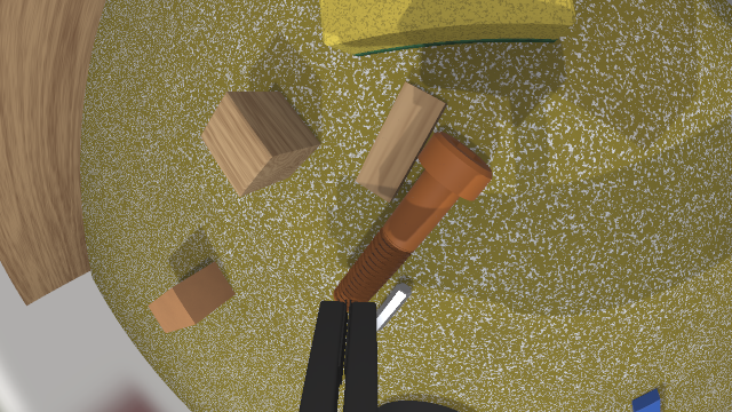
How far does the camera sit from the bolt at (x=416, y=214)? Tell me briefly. Roughly 12.2 cm.
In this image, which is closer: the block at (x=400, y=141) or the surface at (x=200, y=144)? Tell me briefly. The nearer one is the block at (x=400, y=141).
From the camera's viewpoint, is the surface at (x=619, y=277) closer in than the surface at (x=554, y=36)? Nope
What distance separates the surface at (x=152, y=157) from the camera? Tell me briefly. About 23.1 cm.
